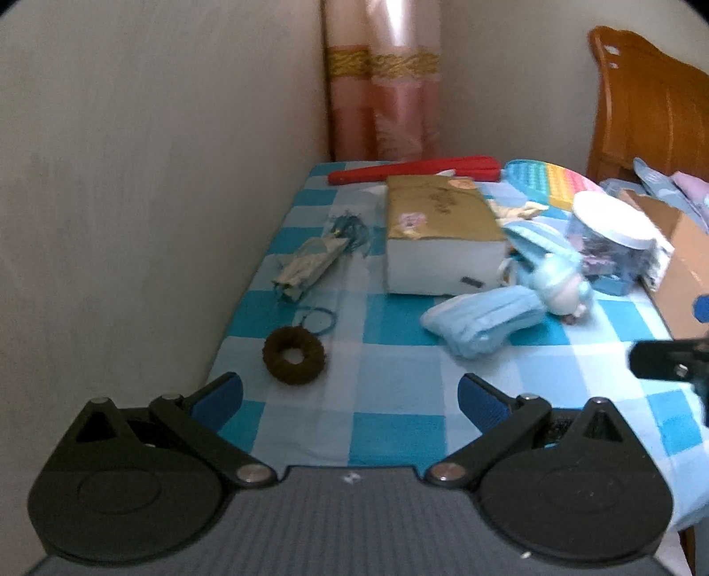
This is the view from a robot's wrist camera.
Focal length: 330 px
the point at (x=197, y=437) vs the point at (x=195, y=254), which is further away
the point at (x=195, y=254)

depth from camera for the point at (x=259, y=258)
313 millimeters

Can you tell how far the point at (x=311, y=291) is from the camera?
274 millimeters

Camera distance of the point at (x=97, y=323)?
115 millimeters

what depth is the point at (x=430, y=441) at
168 millimeters

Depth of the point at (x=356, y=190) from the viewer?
433 millimeters

